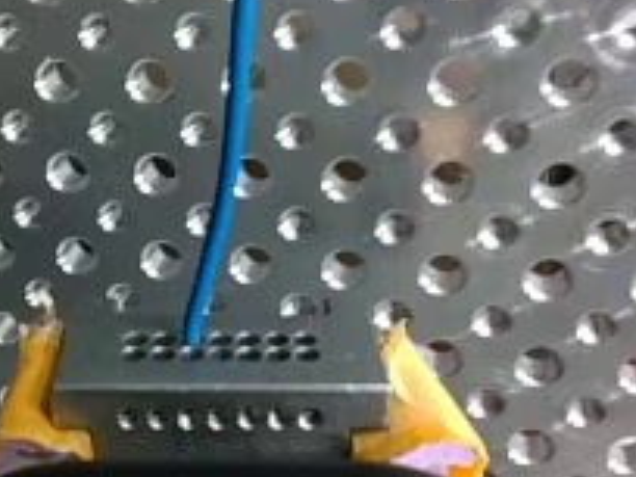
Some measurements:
> What's the distance from my viewpoint to the grey connector at (213, 378) in cm?
11.4 cm
> What's the straight distance from the surface at (322, 254) over to the grey connector at (213, 378) in cm?
8.7 cm
> Camera distance of the surface at (615, 400) in cm?
20.5 cm
> Depth comparison between the surface at (409, 462) and the surface at (447, 42): which is farther?
the surface at (447, 42)
> Compute the depth of the surface at (269, 191) in camera coordinates. Give it in cm.
19.5 cm
